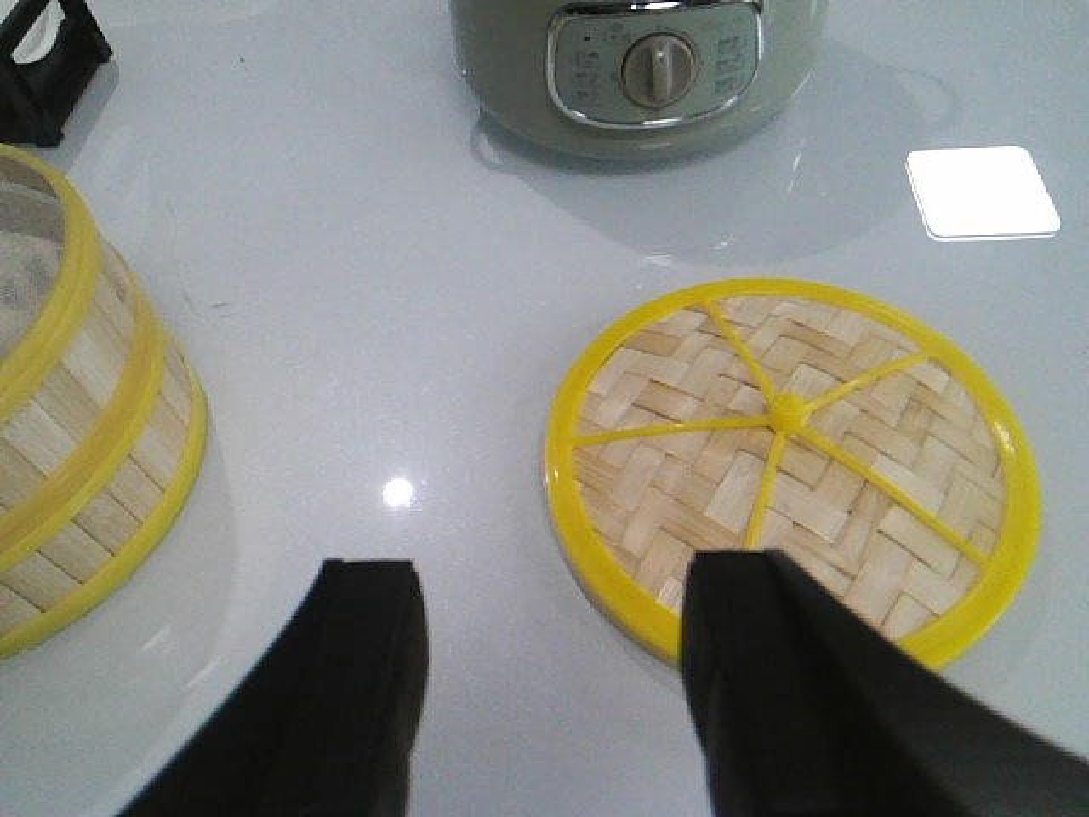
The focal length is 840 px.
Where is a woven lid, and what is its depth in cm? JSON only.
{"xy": [788, 416], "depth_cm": 38.0}
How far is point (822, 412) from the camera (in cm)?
38.7
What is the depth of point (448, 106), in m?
0.62
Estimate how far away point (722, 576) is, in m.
0.11
